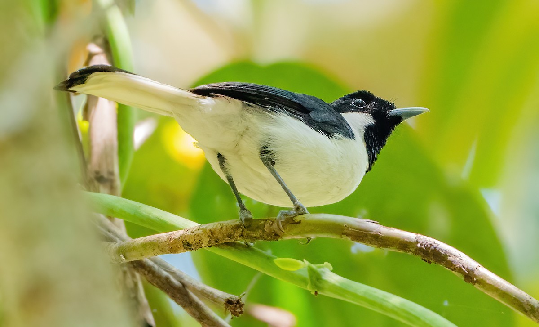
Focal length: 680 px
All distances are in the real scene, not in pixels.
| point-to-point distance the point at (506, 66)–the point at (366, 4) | 0.08 m |
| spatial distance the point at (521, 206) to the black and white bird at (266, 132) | 0.14 m |
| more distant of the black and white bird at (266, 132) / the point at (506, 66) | the point at (506, 66) |
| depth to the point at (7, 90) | 0.17 m |
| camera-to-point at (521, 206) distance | 0.33 m |
